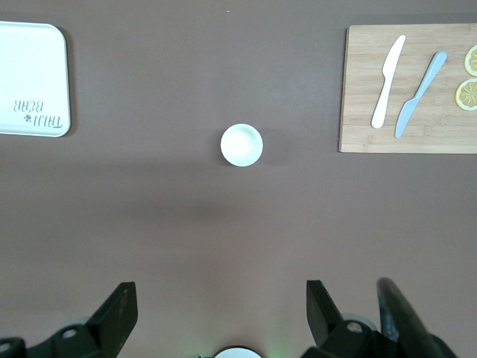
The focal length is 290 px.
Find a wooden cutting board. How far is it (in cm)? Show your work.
Position in the image: (358, 111)
Edge pixels: (408, 24), (408, 152)
Apparent size = 152 - 24 = 128 px
Physical size: about 23.9 cm
Distance from the camera = focal length * physical size / apparent size = 290 * 23.9 / 128 = 54.1 cm
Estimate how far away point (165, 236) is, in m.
0.651
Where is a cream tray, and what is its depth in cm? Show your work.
Position in the image: (30, 68)
Edge pixels: (35, 23), (35, 135)
Apparent size = 135 - 23 = 112 px
Physical size: about 22.1 cm
Distance from the camera = focal length * physical size / apparent size = 290 * 22.1 / 112 = 57.2 cm
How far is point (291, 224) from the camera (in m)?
0.633
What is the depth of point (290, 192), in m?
0.619
